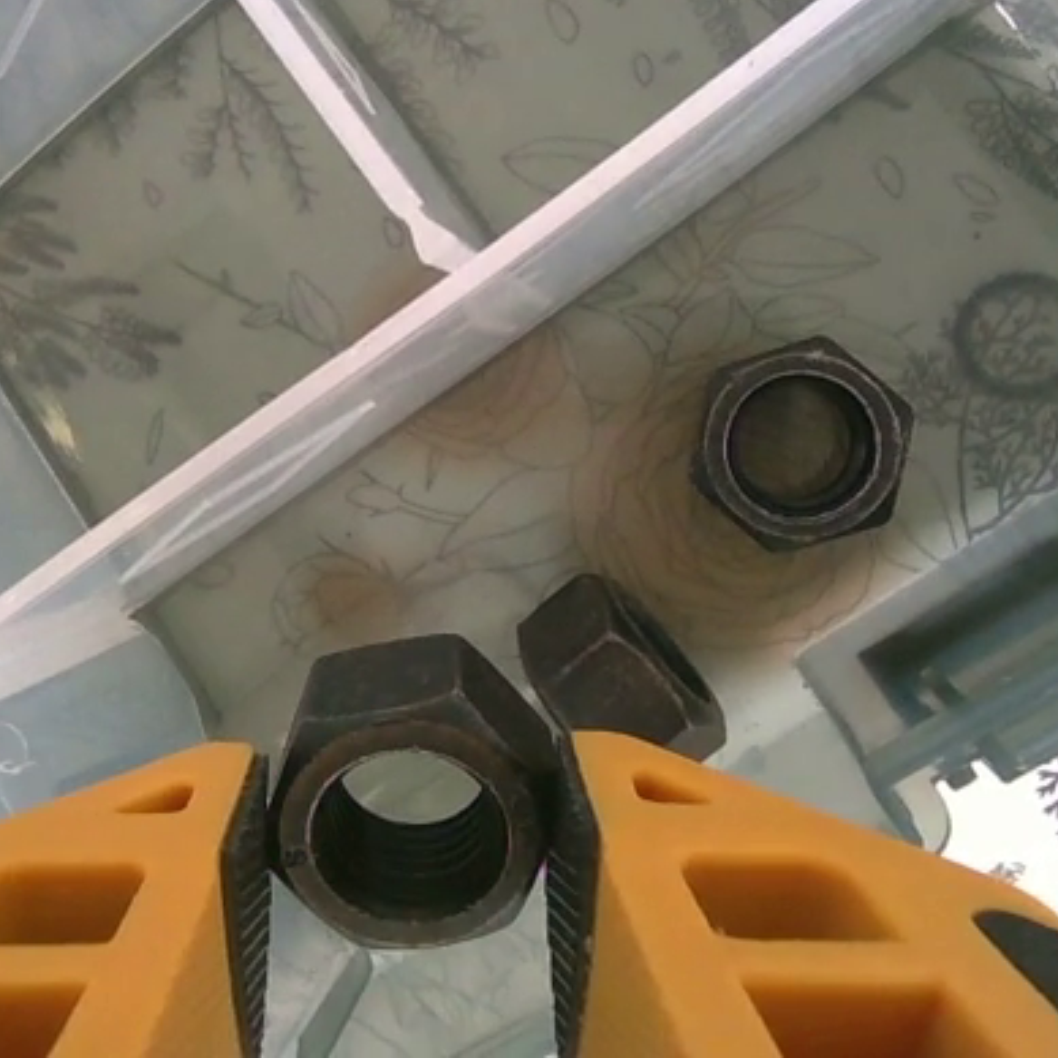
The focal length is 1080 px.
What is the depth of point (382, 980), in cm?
15.5
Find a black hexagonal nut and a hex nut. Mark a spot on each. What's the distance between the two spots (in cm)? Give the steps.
Black hexagonal nut: at (858, 499), depth ≈ 12.4 cm
Hex nut: at (605, 664), depth ≈ 12.1 cm
Offset across the image ≈ 3.5 cm
Depth offset = 12.4 − 12.1 = 0.3 cm
Straight-line distance = √(offset across the image² + depth offset²) = √(3.5² + 0.3²) = 3.5 cm
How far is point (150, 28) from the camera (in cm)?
15.2
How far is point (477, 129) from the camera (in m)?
0.149
